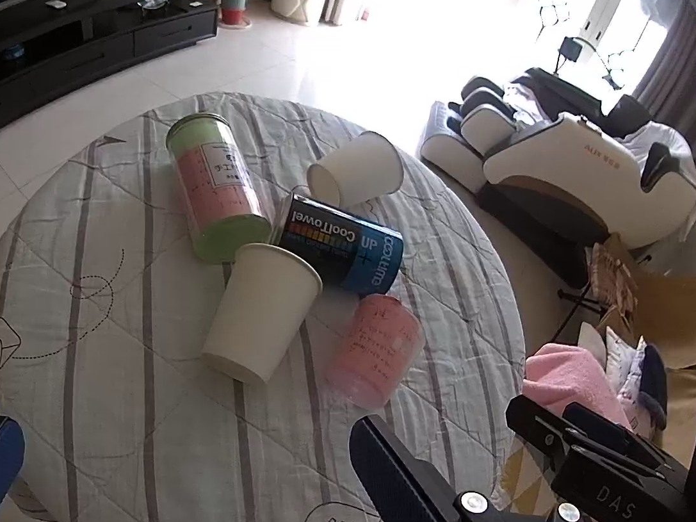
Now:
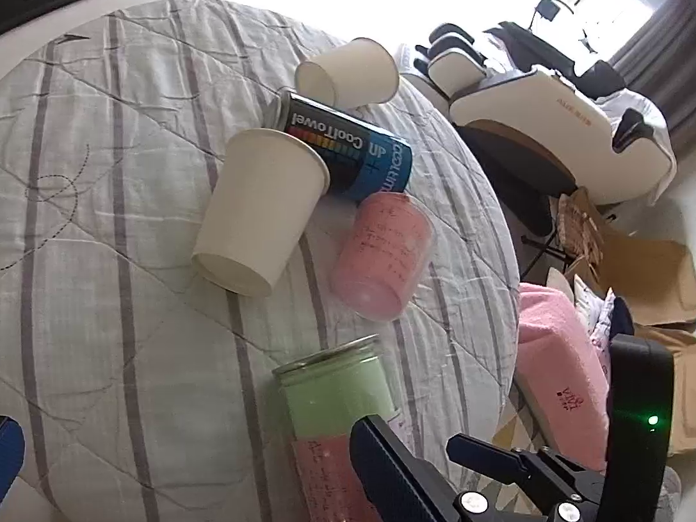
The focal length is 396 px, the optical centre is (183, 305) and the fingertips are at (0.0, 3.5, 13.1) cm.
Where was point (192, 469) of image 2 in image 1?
out of view
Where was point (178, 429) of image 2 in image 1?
[185, 490]
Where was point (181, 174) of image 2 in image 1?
[200, 277]
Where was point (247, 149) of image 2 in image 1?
[247, 263]
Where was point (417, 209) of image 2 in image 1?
[408, 308]
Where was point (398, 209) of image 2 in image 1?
[389, 311]
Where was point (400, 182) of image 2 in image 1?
[389, 274]
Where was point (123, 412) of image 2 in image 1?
[141, 474]
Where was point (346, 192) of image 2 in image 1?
[343, 284]
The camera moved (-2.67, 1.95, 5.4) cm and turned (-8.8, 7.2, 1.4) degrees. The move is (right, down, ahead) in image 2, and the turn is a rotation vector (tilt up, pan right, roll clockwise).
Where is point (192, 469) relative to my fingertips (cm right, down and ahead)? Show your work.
Same point in image 1: out of view, so can't triangulate
Estimated depth ≈ 21.5 cm
Right of the camera ≈ 0.5 cm
Down from the camera ≈ 9.5 cm
Offset = (right, down, depth) − fingertips = (0.5, 9.5, 21.5) − (0.0, 3.5, 13.1) = (0.5, 6.0, 8.4) cm
Between the fingers? no
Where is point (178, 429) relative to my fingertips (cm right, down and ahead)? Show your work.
Same point in image 1: (185, 490)
Lens distortion: large, but it mostly cancels out here
With the camera's turn undone = (185, 490) rotated by (8.8, -7.2, -1.4) degrees = (140, 422)
Parallax in x = 140 − 178 = -38 px
Pixels from centre = 140 − 183 = -43 px
Depth = (focal length × move right − pixels from centre × move ahead) ÷ parallax = (396 × (-2.67) − (-43) × 5.4) ÷ (-38) = (-1057.32 − (-232.2)) ÷ (-38) = -825.12 ÷ (-38) = 21.7 cm
Right of the camera ≈ -0.3 cm
Down from the camera ≈ 7.1 cm
Offset = (right, down, depth) − fingertips = (-0.3, 7.1, 21.7) − (0.0, 3.5, 13.1) = (-0.3, 3.6, 8.6) cm
Between the fingers? no
